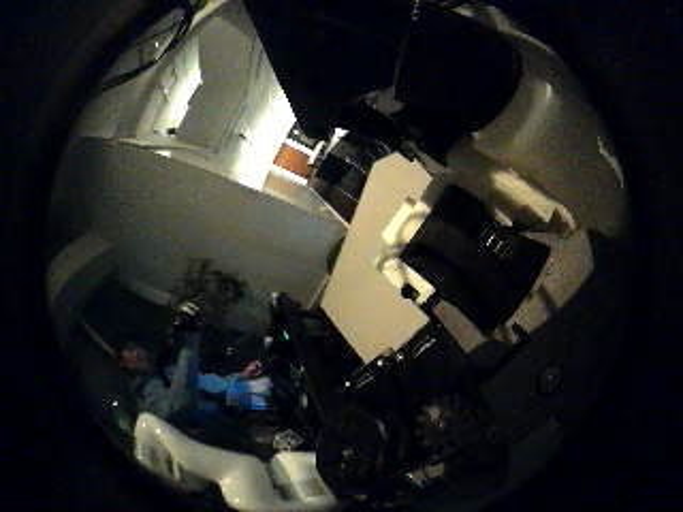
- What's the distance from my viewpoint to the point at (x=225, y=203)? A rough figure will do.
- Close to 5 ft.
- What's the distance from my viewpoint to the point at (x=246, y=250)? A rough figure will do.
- Close to 5 ft.
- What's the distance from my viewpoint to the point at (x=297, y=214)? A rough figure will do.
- Close to 6 ft.
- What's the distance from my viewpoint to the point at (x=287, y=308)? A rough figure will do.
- Close to 3 ft.
